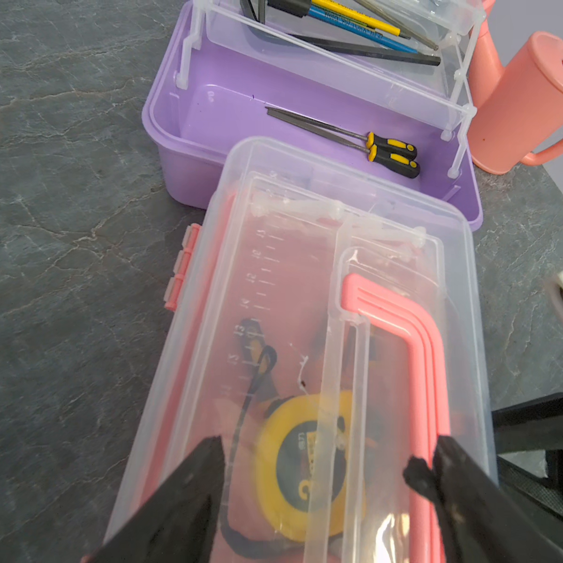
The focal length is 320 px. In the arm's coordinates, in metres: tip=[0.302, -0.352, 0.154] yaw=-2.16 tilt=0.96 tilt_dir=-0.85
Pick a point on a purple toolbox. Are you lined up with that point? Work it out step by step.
Purple toolbox: pixel (198, 120)
Going straight down, the gripper lands at: (248, 446)
Offset right in the image ~ -0.071 m
Offset up in the image ~ 0.259 m
Image right, in the arm's axes = (cos(yaw), sin(yaw)) = (cos(-2.16), sin(-2.16)) = (-0.556, -0.831)
Image up, in the arm's axes = (-sin(yaw), cos(yaw)) = (0.831, -0.556)
Move = offset right * image right + offset up * image up = -0.071 * (-0.556, -0.831) + 0.259 * (0.831, -0.556) = (0.255, -0.085) m
New position = tip + move = (0.302, -0.352) + (0.255, -0.085) = (0.557, -0.437) m
Distance to move = sqrt(0.255**2 + (-0.085)**2) = 0.269 m
Lined up (within 0.02 m)? 0.269 >= 0.02, so no
